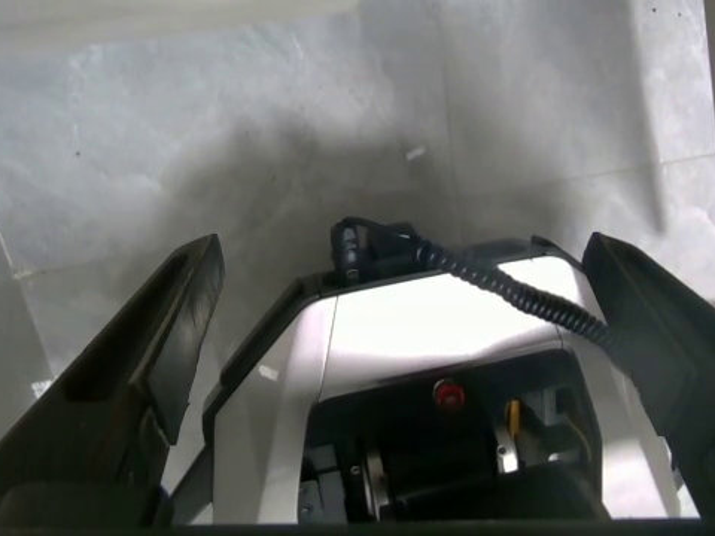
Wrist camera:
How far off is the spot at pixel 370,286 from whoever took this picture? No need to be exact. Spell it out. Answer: four hundred eleven millimetres
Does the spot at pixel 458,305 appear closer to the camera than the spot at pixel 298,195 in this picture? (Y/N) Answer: Y
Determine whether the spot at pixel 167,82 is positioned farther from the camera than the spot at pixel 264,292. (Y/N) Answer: N
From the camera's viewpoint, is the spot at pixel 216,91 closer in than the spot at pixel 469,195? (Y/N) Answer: Y
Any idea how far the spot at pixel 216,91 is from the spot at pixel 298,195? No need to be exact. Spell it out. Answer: one hundred fifty-one millimetres
